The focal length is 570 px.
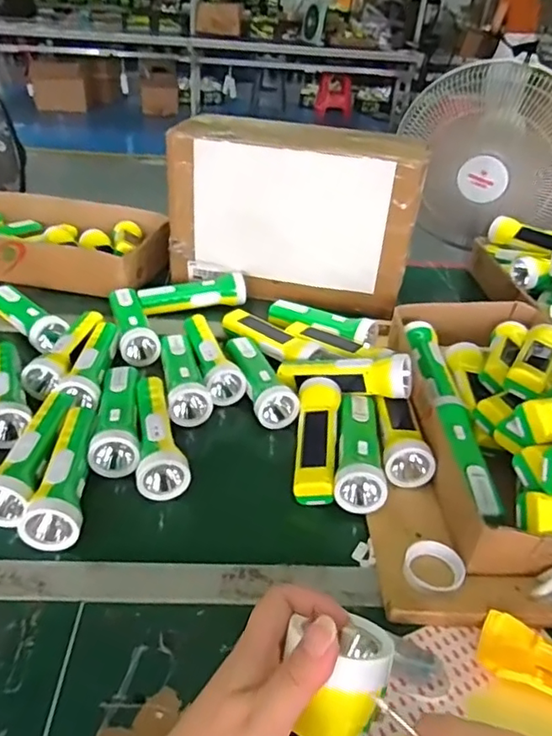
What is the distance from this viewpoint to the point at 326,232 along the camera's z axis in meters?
0.911

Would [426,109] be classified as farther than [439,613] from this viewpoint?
Yes

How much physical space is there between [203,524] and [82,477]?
13.6 centimetres

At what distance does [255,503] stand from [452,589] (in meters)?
0.236

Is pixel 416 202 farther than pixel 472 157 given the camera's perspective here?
No

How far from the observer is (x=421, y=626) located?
49.2 centimetres

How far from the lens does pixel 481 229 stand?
3.991ft

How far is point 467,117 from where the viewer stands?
3.772 ft

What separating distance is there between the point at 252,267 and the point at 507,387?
48.3 cm

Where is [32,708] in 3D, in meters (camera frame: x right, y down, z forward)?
(-0.178, 0.249, 0.418)

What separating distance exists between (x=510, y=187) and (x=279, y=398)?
783 mm

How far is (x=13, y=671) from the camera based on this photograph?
43.8 cm

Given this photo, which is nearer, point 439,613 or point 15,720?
point 15,720

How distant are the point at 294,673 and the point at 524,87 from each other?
3.817 feet

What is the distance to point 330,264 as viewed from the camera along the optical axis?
0.942 meters

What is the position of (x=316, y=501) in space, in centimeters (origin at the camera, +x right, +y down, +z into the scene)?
(4.3, 14.0, 60.0)

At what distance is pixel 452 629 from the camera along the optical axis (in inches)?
19.44

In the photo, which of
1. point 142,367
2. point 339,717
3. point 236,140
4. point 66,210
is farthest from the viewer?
point 66,210

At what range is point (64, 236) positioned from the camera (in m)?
1.059

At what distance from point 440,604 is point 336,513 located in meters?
0.145

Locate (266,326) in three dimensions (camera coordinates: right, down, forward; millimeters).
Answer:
(-14, -61, 843)

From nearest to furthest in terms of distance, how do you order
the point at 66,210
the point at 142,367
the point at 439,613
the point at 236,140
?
the point at 439,613
the point at 142,367
the point at 236,140
the point at 66,210

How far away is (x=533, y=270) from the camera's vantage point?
0.916 m
